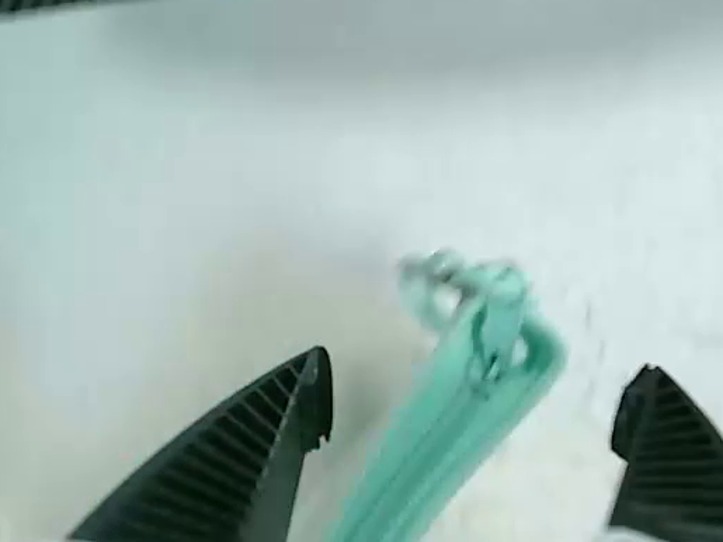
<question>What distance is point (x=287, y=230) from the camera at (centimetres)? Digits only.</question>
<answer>40.6</answer>
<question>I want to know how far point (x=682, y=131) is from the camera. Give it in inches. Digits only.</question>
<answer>13.3</answer>
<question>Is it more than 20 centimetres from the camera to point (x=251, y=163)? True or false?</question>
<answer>true</answer>
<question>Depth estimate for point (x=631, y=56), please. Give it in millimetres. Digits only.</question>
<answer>358</answer>
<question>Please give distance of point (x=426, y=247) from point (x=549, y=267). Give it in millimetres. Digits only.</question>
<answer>72</answer>
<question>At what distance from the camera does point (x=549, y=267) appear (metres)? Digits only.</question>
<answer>0.344</answer>
